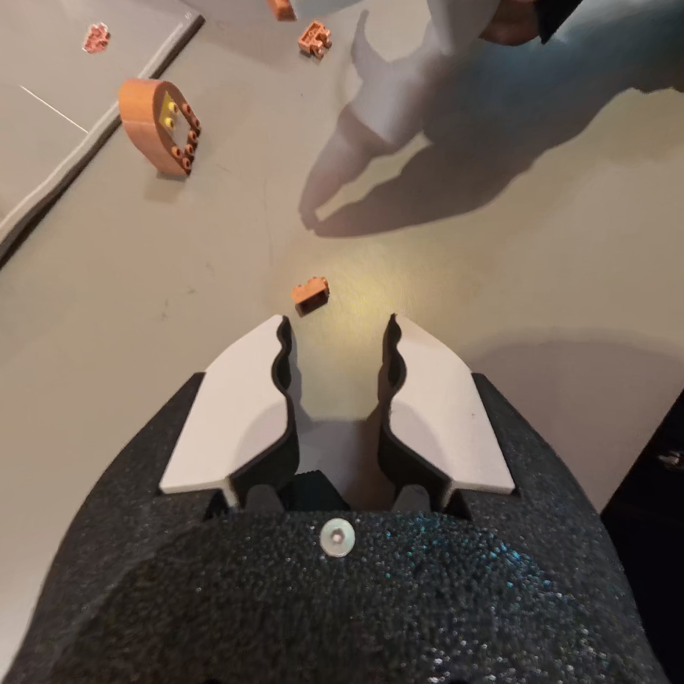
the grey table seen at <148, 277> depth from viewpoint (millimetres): 152
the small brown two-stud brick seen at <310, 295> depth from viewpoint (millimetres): 140
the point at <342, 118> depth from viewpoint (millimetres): 159
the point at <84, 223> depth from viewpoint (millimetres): 156
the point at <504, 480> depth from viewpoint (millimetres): 62
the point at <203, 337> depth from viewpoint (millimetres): 148
